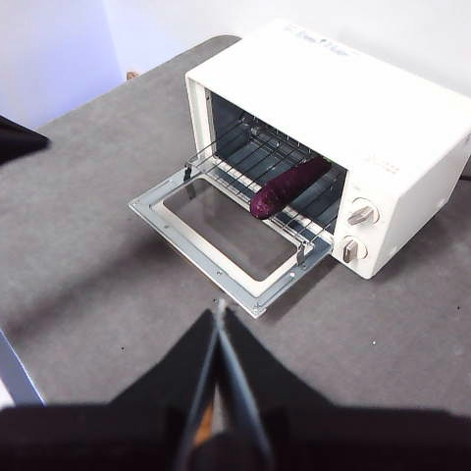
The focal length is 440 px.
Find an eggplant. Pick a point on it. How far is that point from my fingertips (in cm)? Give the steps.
Where the fingertips would meet: at (219, 319), depth ≈ 13.4 cm
Eggplant: at (283, 188), depth ≈ 61.3 cm
Ahead = object depth − fingertip depth = 61.3 − 13.4 = 47.9 cm
Right of the fingertips ≈ 8.8 cm
Down from the fingertips ≈ -8.9 cm
Distance = √(ahead² + right² + down²) = √(47.9² + 8.8² + (-8.9)²) = 49.5 cm
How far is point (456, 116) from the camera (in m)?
0.545
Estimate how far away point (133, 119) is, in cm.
90.9
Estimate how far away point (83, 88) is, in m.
1.615
